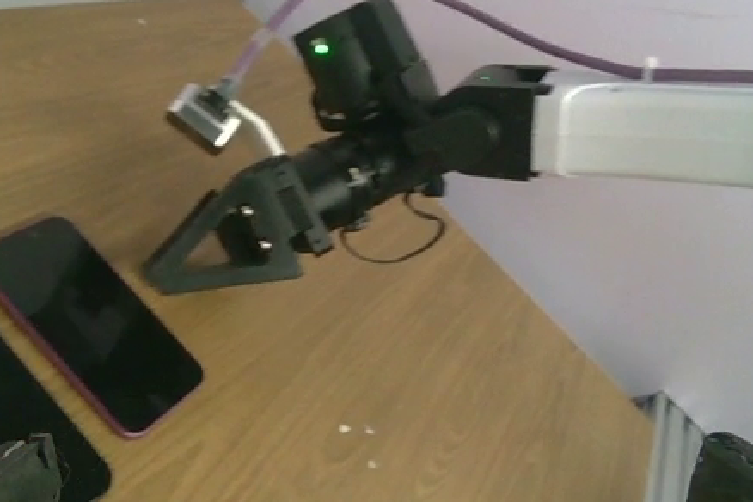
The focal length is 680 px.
Operator: how long is the phone at (54, 282) actually, not in the image
Tell me briefly.
Robot: A ruler laid along the phone at (54, 282) would read about 14.4 cm.
